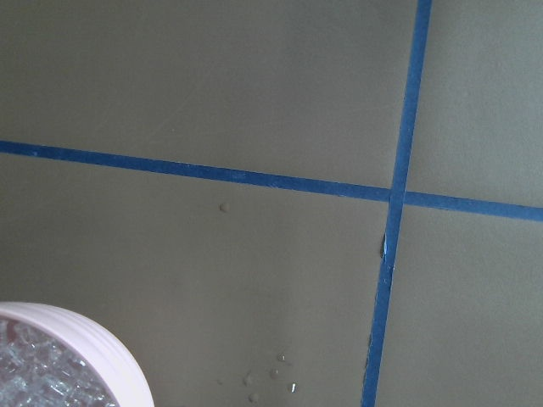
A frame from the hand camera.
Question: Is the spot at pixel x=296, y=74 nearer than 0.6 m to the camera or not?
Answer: Yes.

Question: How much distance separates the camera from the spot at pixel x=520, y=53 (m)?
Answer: I'd estimate 0.287 m.

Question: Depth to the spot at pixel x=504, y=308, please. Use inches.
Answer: Looks like 11.4 in.

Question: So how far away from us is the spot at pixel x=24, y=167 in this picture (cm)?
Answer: It's 31.9 cm away.

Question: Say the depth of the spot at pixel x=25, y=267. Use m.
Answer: Depth: 0.320 m.

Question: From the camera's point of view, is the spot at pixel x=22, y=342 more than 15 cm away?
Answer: Yes.

